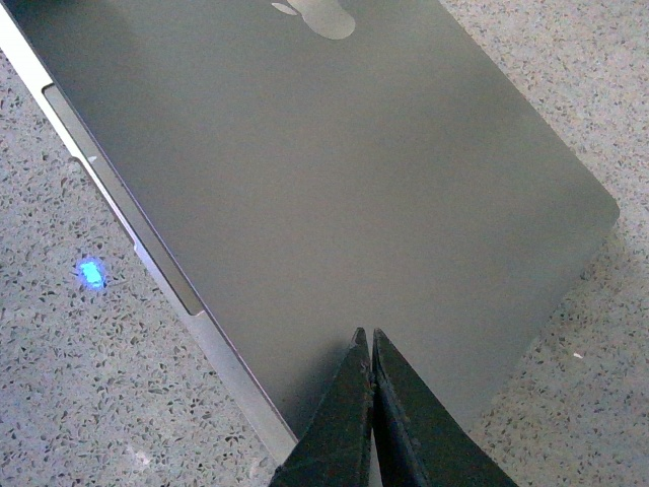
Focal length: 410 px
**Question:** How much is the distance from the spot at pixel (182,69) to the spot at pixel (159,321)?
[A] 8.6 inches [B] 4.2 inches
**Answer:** [B]

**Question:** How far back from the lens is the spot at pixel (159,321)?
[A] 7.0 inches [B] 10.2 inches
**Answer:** [A]

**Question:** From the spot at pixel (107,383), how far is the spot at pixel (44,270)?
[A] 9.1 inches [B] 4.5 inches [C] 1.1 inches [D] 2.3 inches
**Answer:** [D]

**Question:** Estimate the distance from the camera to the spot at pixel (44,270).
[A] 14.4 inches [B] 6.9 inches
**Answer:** [B]

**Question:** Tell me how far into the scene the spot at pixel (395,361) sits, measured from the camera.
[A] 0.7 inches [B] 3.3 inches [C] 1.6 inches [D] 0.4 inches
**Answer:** [B]

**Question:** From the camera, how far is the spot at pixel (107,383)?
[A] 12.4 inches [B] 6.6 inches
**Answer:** [B]

